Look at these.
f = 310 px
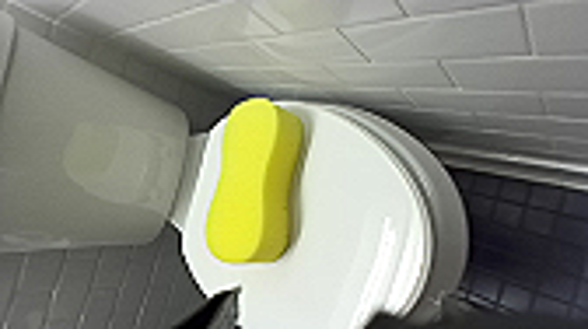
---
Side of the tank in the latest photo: left.
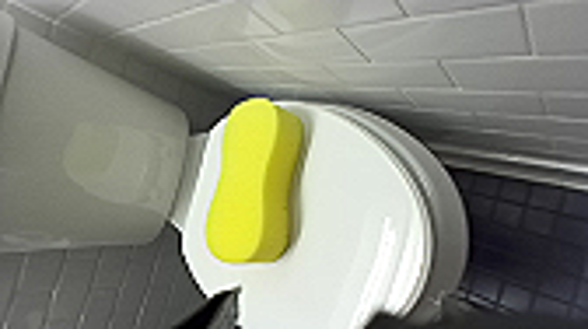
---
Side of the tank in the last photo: left.
